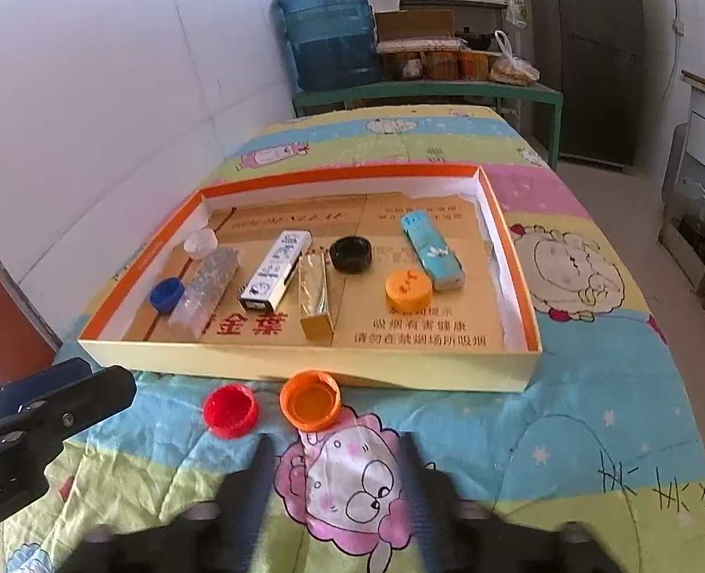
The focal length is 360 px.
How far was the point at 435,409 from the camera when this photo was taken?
16.8 cm

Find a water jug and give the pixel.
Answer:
(332,31)

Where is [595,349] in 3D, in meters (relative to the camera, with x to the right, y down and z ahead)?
(0.152, 0.032, 0.183)

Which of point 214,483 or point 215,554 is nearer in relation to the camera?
point 215,554

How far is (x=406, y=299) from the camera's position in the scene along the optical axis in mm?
217

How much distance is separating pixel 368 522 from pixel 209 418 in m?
0.098

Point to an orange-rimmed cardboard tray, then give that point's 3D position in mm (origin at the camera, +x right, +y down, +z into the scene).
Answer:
[512, 281], at (99, -6, 207)

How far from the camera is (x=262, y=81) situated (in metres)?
0.768

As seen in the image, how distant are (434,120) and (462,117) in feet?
0.203

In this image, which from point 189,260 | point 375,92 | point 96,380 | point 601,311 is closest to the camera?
point 96,380

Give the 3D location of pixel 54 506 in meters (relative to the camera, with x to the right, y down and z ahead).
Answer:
(-0.196, 0.131, 0.136)

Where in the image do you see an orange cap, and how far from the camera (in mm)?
[311,400], 177 mm

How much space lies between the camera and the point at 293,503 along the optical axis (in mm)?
140

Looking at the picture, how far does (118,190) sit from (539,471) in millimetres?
474

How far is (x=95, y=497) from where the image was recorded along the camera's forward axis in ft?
0.471

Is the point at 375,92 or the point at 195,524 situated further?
the point at 375,92

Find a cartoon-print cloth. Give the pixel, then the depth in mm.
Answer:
(576, 421), 151 mm

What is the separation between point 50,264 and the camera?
0.257m

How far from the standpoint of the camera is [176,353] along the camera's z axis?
0.190m

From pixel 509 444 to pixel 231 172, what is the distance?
505 mm

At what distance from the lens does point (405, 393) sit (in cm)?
17.8

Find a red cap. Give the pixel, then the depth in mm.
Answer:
(230, 402), 178 mm
